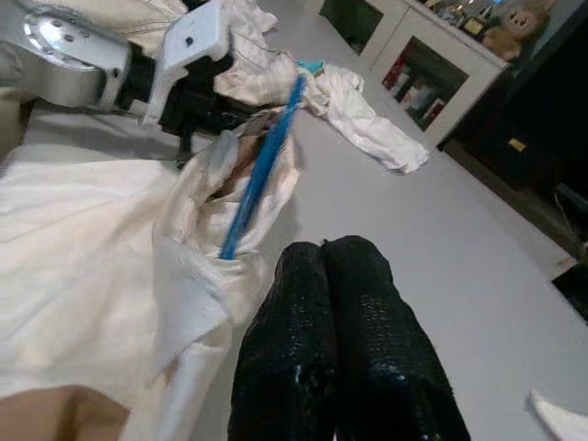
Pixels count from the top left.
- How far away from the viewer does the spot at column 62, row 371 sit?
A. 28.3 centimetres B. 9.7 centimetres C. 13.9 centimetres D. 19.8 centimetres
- D. 19.8 centimetres
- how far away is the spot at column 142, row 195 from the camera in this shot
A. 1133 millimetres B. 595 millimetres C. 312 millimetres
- C. 312 millimetres
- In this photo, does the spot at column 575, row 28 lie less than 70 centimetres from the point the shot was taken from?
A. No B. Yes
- A. No
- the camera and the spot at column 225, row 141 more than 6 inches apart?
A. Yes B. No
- A. Yes
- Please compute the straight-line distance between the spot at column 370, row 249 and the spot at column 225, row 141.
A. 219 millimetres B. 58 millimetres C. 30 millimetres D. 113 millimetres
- A. 219 millimetres
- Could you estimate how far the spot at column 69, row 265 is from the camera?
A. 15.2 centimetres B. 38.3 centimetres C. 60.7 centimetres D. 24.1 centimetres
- D. 24.1 centimetres
